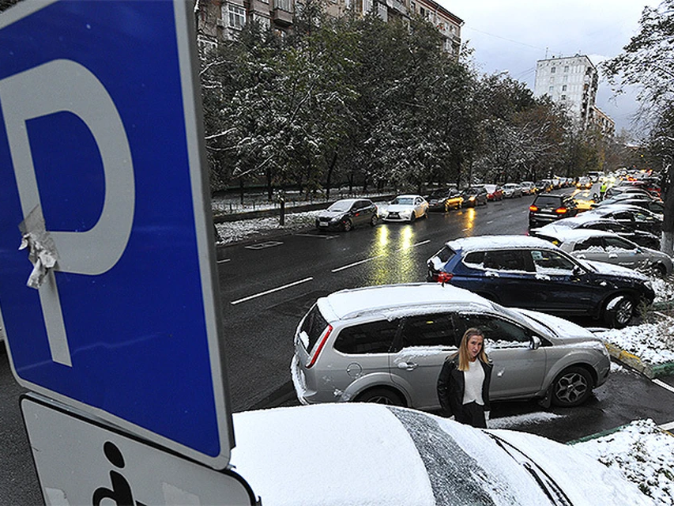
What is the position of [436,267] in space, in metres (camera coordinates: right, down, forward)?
(2.10, 0.31, 9.18)

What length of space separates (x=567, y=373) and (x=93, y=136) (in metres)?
6.44

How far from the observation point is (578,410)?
5853 millimetres

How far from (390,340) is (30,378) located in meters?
4.55

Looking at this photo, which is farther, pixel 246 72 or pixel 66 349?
pixel 246 72

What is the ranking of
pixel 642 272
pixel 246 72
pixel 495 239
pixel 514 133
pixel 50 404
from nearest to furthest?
1. pixel 50 404
2. pixel 495 239
3. pixel 642 272
4. pixel 246 72
5. pixel 514 133

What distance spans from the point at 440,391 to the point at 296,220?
1919 centimetres

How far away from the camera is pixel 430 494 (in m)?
2.42

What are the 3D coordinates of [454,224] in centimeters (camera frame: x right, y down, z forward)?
(655, -161, 2417)

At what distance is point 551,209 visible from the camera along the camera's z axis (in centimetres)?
2122

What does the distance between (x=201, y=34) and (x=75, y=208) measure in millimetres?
20953

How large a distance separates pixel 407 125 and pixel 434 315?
2736 centimetres

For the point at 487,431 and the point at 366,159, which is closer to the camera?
the point at 487,431

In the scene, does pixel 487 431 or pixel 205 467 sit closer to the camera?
pixel 205 467

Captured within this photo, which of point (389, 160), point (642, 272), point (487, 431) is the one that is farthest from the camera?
point (389, 160)

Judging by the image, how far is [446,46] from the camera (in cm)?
6992

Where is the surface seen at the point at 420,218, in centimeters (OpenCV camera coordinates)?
(509, -209, 2639)

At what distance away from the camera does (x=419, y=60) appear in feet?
102

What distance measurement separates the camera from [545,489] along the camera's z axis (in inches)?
122

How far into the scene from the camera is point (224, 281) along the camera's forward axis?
39.4 ft

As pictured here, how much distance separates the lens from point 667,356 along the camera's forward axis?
22.4 ft

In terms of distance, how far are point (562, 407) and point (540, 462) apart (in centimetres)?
284

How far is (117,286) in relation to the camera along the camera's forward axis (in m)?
0.96
